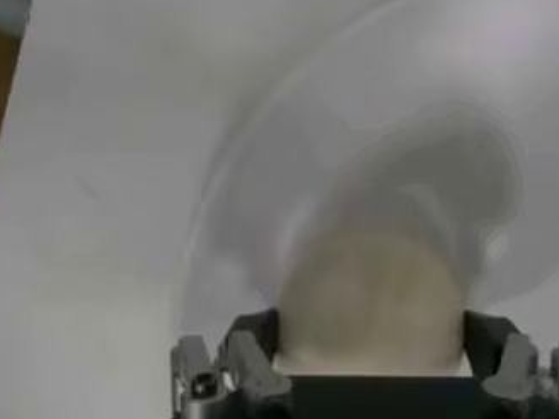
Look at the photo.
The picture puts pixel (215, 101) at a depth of 0.253m.
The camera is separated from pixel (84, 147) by 0.263m.
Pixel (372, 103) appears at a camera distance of 0.228m.
